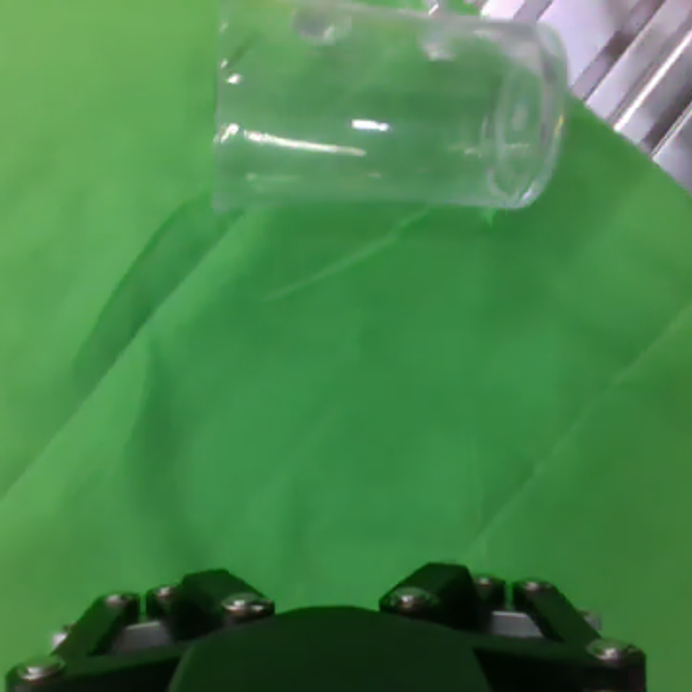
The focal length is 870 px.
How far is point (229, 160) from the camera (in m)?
0.359
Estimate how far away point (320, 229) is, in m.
0.366
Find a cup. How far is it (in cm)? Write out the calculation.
Location: (389, 104)
Edges: (218, 104), (564, 104)
Apparent size = 564 − 218 = 346 px
True size ≈ 14.3 cm
Distance = focal length × true size / apparent size = 870 × 14.3 / 346 = 36.0 cm
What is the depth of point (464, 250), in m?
0.372
